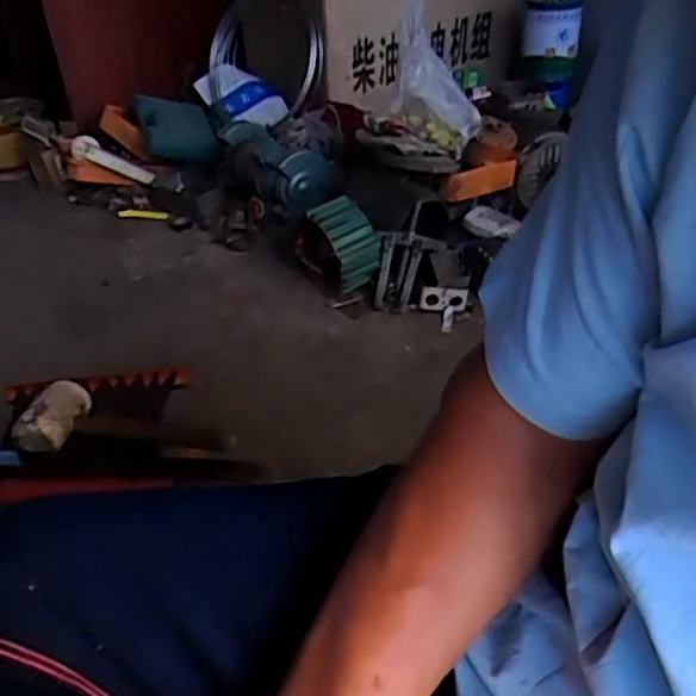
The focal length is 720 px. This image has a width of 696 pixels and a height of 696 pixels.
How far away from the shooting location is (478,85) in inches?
70.35

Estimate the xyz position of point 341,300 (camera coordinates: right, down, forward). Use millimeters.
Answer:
(-13, -96, 1463)

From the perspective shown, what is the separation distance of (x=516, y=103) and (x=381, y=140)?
37.1 centimetres

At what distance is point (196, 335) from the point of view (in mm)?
1378

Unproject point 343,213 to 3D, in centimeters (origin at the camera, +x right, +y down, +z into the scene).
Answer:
(-0.8, -25.5, 136.5)

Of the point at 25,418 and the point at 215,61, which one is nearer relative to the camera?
the point at 25,418

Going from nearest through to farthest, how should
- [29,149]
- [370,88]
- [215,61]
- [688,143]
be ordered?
[688,143], [215,61], [370,88], [29,149]

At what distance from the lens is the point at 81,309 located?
1.461m

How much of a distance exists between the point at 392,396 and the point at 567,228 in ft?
3.067

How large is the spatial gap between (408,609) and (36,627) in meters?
0.205

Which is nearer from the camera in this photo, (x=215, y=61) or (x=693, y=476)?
(x=693, y=476)

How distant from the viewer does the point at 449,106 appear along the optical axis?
53.54 inches

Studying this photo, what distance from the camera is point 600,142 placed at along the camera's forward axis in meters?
0.274

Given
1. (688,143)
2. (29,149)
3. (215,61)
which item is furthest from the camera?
(29,149)

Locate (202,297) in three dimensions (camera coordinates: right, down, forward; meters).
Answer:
(-0.299, -0.104, 1.472)

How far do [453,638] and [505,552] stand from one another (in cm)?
4.9

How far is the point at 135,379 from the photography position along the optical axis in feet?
3.372

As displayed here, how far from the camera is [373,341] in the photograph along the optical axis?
1.344m

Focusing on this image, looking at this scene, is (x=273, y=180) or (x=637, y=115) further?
(x=273, y=180)

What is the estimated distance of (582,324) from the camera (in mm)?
311

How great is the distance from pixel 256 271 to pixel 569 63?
904mm

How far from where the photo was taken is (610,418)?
0.351 meters

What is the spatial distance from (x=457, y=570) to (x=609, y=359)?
12.8cm
